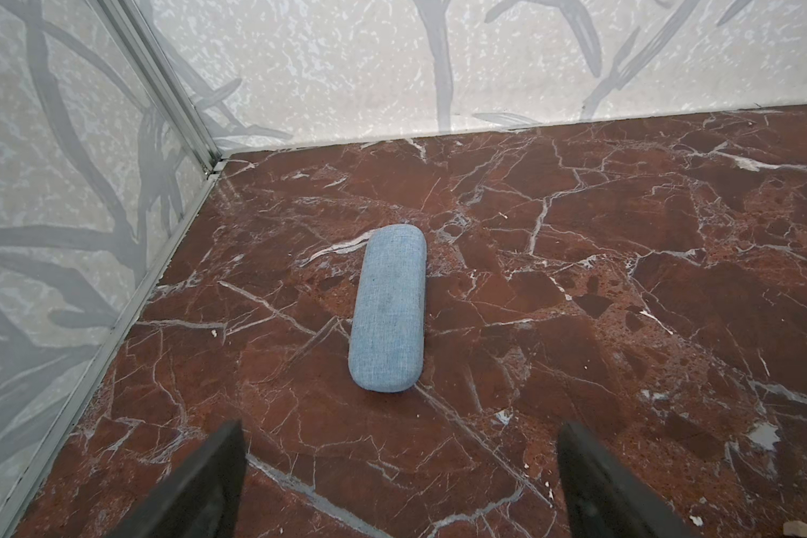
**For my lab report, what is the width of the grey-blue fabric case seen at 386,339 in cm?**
5.9 centimeters

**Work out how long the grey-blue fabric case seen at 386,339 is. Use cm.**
Somewhere around 15.1 centimeters.

